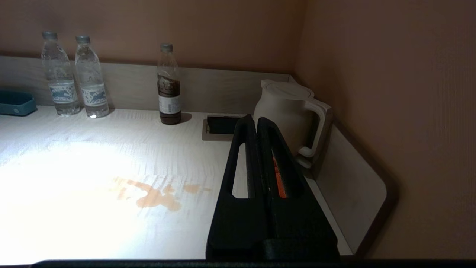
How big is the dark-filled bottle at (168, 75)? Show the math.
Real span ≈ 21.9 cm
Endpoints: (167, 43), (170, 124)
Apparent span = √((170 - 167)² + (124 - 43)²) = 81 px
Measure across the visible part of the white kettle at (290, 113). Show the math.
Real span ≈ 16.5 cm
Endpoints: (262, 89), (323, 142)
Apparent span = √((323 - 262)² + (142 - 89)²) = 81 px
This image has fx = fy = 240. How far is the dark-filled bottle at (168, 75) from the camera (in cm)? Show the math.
Distance = focal length · real span / apparent span = 240 · 21.9 / 81 = 64.9 cm
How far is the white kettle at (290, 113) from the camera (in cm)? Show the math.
Distance = focal length · real span / apparent span = 240 · 16.5 / 81 = 48.9 cm
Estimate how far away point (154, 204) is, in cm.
44.7
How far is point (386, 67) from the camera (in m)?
0.353
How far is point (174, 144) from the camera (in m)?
0.615
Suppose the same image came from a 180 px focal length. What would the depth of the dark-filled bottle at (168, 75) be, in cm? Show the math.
Distance = focal length · real span / apparent span = 180 · 21.9 / 81 = 48.7 cm
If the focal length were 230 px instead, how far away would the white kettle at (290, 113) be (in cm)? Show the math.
Distance = focal length · real span / apparent span = 230 · 16.5 / 81 = 46.9 cm
